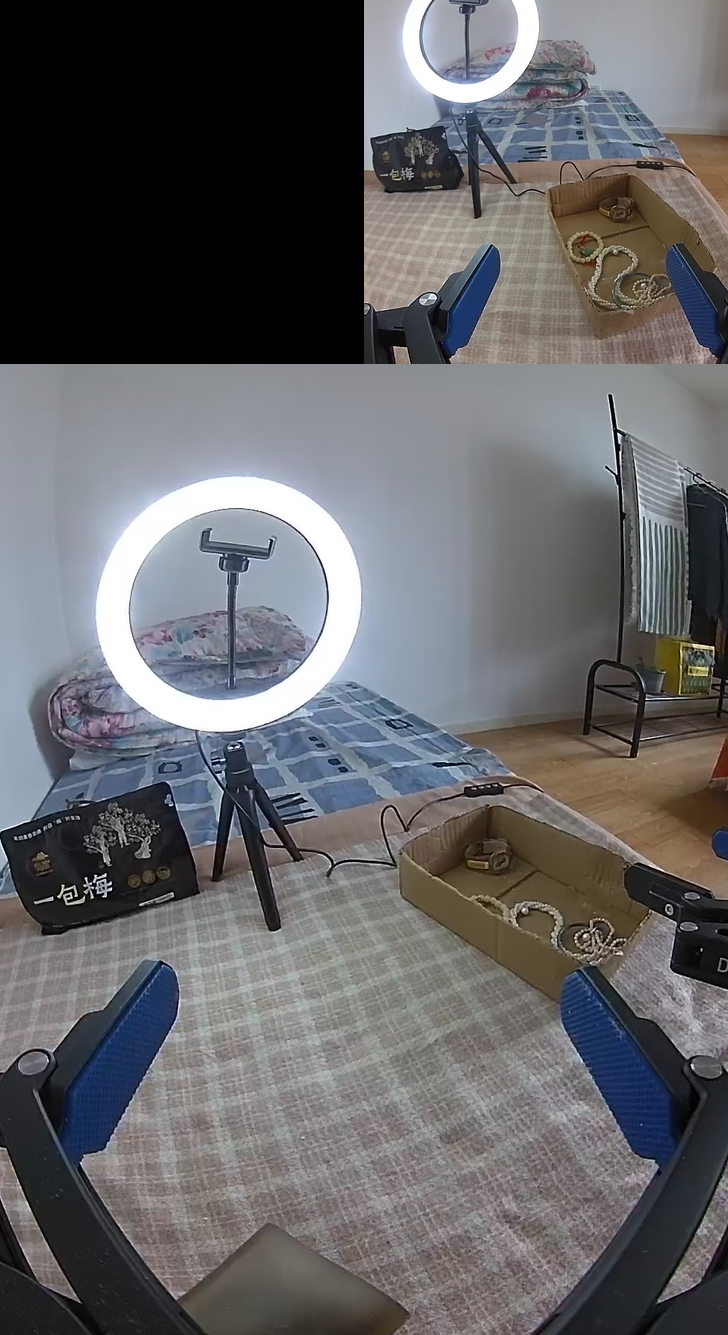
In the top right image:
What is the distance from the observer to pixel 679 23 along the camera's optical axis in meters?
1.251

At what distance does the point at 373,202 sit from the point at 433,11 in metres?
0.461

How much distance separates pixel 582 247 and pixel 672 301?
0.553 feet

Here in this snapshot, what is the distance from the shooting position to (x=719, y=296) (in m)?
0.066

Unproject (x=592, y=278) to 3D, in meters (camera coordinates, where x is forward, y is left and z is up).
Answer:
(0.321, -0.059, -0.130)

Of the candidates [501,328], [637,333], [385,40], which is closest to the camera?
[637,333]

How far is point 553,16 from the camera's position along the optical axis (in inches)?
53.04

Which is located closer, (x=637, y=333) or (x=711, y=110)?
(x=637, y=333)

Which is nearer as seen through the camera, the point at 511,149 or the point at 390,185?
the point at 390,185

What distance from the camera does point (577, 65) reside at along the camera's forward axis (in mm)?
1030

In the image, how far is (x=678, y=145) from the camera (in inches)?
58.01

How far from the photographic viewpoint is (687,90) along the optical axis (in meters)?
1.484

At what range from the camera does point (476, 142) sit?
1.575 feet

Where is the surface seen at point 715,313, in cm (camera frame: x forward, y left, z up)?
(6.0, -5.2, -4.3)

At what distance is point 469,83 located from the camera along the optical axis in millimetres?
417

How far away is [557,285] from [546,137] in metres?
0.614

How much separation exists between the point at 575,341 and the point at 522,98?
3.576 ft

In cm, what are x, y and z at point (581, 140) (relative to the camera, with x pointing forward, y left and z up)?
(82.4, -11.4, 13.6)

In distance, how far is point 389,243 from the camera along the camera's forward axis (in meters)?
0.421

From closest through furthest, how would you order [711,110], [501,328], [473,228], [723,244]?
[501,328] → [723,244] → [473,228] → [711,110]

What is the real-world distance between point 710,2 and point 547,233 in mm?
1800

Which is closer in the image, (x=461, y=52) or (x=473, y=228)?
(x=473, y=228)

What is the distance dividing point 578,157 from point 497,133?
0.355m
